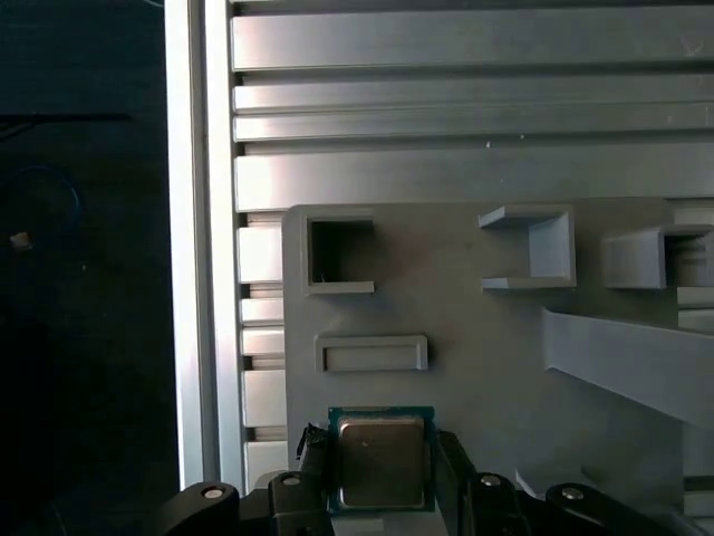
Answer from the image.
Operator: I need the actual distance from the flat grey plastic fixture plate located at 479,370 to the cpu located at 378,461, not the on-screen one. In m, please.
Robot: ~0.110 metres
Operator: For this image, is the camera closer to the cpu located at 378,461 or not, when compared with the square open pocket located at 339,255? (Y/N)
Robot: Y
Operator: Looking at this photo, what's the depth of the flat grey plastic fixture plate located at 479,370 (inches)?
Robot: ~9.4 inches
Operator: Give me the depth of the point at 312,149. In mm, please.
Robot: ~248 millimetres
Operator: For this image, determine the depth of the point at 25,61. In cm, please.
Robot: ~109.2 centimetres
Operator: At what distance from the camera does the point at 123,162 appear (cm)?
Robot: ~109.0 centimetres
